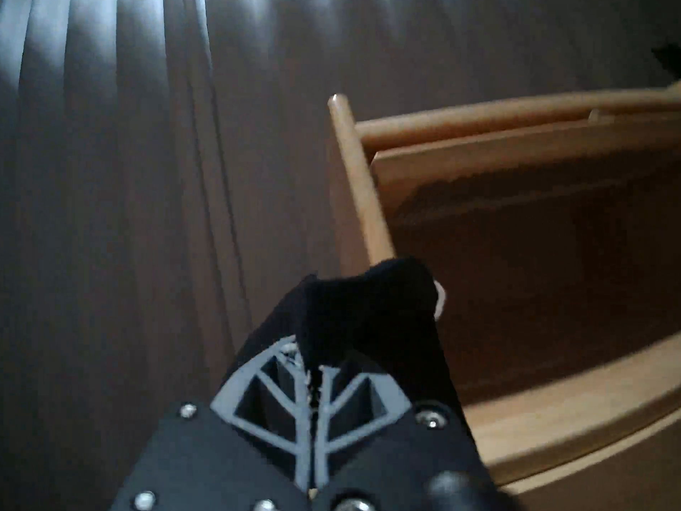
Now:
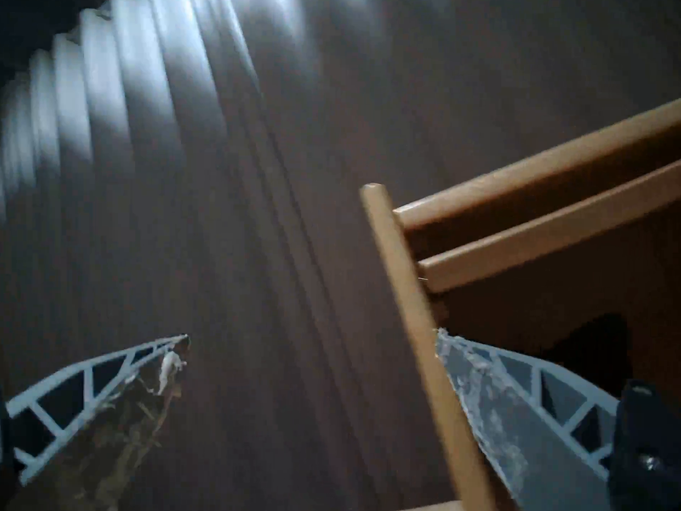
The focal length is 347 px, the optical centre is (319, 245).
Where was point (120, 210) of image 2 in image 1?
[35, 145]
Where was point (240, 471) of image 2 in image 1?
[122, 437]
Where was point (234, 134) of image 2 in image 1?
[175, 92]
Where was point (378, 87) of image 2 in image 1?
[325, 83]
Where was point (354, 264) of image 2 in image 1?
[272, 241]
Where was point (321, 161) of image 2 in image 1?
[258, 137]
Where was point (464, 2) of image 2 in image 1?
[417, 28]
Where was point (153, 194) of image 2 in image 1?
[74, 135]
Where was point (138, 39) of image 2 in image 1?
out of view
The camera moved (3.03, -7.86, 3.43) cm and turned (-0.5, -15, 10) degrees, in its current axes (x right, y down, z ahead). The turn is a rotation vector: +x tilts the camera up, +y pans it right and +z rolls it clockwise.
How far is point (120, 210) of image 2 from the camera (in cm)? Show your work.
In image 1: (35, 145)
Lens distortion: too large to triangulate
Estimated depth ≈ 134.9 cm
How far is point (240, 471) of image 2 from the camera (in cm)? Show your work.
In image 1: (122, 437)
Lens distortion: too large to triangulate
Estimated depth ≈ 109.8 cm
